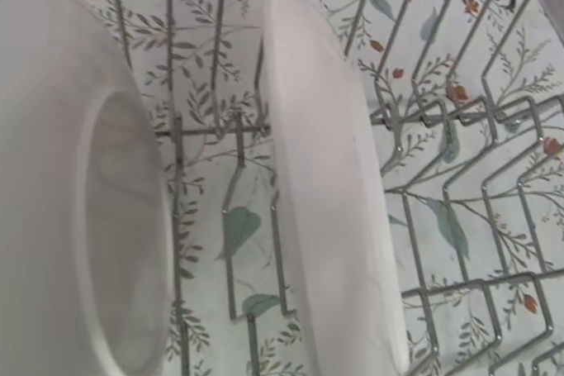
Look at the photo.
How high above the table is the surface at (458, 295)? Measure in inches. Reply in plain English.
Its height is 0.0 inches.
